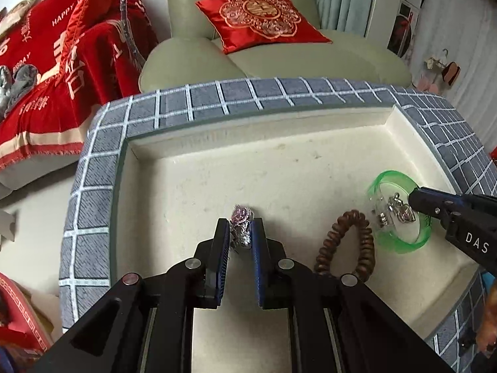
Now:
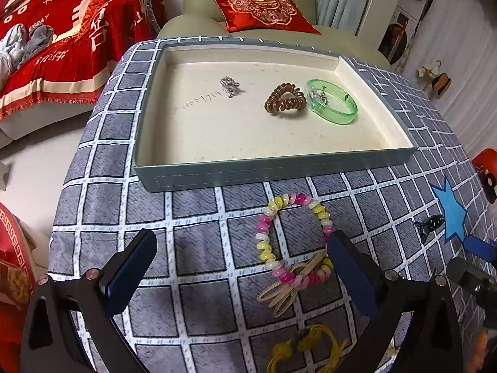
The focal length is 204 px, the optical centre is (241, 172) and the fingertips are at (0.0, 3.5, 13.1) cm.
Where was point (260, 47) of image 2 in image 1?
[285, 116]
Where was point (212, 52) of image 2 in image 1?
[208, 135]
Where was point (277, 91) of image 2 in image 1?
[335, 230]
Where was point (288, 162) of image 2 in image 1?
out of view
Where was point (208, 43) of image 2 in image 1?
[201, 124]
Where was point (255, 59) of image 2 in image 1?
[279, 133]
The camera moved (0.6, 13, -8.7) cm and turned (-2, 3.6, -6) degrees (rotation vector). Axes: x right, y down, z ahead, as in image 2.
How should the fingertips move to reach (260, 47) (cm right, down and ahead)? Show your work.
In image 1: (285, 116)
Lens distortion: too large to triangulate
Depth by eye ≈ 25.8 cm
Right of the camera ≈ 2.8 cm
Down from the camera ≈ -18.1 cm
Offset = (right, down, depth) - fingertips = (2.8, -18.1, 25.8) - (0.0, 3.5, 13.1) = (2.8, -21.6, 12.7) cm
Would the fingertips close on that exact spot? no
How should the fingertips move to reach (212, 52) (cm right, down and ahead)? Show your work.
In image 1: (208, 135)
Lens distortion: too large to triangulate
Depth by eye ≈ 25.2 cm
Right of the camera ≈ -4.1 cm
Down from the camera ≈ -16.9 cm
Offset = (right, down, depth) - fingertips = (-4.1, -16.9, 25.2) - (0.0, 3.5, 13.1) = (-4.1, -20.4, 12.1) cm
Would the fingertips close on that exact spot? no
